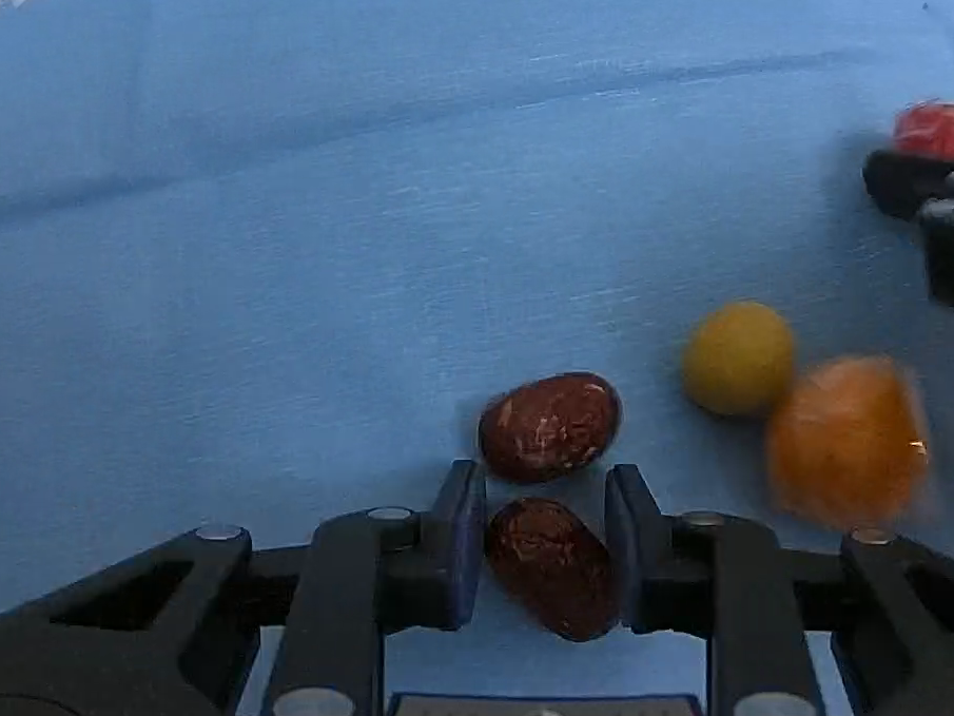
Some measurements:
**Looking at the picture, would you say the wrinkled dark brown date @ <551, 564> is left or right of the small orange @ <844, 441>?**
left

**Given a maximum jaw aperture of 5.3 cm, is the fruit @ <739, 354> too wide to be grasped between the jaws?**
no

**Which way sideways should the fruit @ <739, 354> move so that it sits halfway across the photo horizontally?**
left

**Down or up: in the picture, where is the wrinkled dark brown date compared with the fruit @ <739, 354>?**
down

**The wrinkled dark brown date remains still. In the picture, must the small orange @ <844, 441> travel down or up to get to it?**
down

